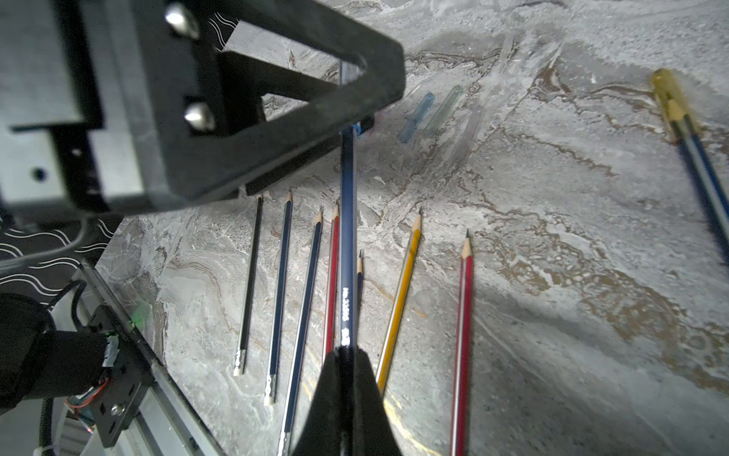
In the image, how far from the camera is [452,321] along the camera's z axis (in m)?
0.163

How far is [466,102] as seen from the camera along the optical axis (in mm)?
219

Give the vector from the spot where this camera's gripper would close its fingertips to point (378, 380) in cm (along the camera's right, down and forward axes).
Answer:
(1.6, 4.5, 7.1)

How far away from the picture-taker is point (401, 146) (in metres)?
0.236

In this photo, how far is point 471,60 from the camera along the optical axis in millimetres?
233

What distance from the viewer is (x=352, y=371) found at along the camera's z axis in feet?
0.268

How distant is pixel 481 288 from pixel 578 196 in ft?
0.255

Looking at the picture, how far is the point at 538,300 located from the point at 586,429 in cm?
5.6

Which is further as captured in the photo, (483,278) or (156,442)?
(156,442)

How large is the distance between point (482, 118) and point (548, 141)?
5.0cm

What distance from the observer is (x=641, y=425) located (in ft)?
0.371

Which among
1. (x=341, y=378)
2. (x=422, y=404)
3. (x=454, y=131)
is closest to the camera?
(x=341, y=378)

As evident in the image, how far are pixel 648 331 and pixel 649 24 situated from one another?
0.622 ft

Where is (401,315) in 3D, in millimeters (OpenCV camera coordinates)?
(33, 59, 177)

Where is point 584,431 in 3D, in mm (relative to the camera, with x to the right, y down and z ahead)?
(109, 91, 120)

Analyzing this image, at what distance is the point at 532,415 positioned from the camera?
5.13 inches

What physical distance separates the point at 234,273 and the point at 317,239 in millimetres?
116

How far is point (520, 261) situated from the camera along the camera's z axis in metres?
0.157

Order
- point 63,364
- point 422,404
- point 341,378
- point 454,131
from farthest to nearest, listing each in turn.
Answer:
point 63,364
point 454,131
point 422,404
point 341,378

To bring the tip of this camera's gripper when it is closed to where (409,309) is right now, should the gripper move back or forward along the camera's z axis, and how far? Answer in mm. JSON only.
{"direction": "forward", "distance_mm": 84}

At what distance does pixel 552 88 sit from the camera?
0.188m

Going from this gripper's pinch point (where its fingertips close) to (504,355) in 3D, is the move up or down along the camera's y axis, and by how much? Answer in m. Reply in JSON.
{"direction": "down", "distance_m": 0.019}

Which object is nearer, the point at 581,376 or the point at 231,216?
the point at 581,376

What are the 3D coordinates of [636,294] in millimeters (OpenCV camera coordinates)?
(143, 33, 128)

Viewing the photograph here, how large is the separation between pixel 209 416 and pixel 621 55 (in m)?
0.415

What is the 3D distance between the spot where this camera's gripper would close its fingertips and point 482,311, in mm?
101

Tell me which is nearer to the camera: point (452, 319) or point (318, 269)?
point (452, 319)
